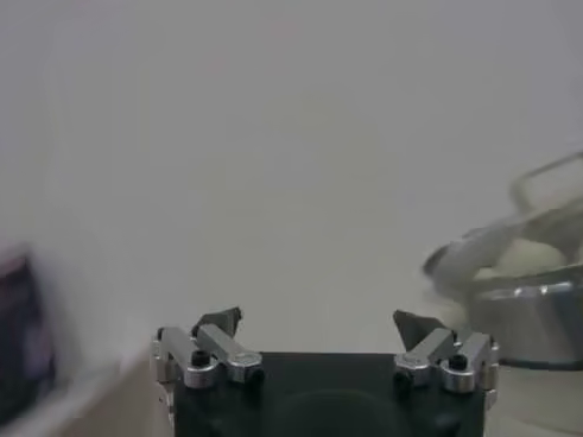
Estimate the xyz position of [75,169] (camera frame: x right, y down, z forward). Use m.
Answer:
(-0.379, -0.086, 0.694)

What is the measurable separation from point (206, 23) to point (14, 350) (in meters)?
0.661

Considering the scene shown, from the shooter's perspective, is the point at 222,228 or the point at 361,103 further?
the point at 222,228

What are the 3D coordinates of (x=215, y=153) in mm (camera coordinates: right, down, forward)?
(-124, -106, 646)

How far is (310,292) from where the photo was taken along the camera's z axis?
0.654 meters

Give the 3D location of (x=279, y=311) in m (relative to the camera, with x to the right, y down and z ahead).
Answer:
(-0.020, 0.159, 0.668)

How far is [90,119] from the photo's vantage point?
67.4cm

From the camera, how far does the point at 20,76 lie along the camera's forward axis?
68.3 cm

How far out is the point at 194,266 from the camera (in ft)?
2.242

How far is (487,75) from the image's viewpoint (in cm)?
56.1

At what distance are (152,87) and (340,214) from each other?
1.216ft

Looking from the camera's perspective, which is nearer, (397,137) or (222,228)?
(397,137)

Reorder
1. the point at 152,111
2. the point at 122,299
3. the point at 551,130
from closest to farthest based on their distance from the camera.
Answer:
the point at 551,130, the point at 152,111, the point at 122,299

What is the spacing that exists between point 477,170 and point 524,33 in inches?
7.94

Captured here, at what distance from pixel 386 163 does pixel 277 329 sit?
33.3cm

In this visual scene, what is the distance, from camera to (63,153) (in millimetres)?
693

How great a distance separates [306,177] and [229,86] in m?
0.190

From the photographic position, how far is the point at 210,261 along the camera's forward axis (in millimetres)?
677

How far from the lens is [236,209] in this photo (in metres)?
0.655

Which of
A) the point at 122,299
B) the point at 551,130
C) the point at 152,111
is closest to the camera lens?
the point at 551,130

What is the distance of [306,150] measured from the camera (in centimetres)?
62.1

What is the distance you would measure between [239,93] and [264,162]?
4.53 inches
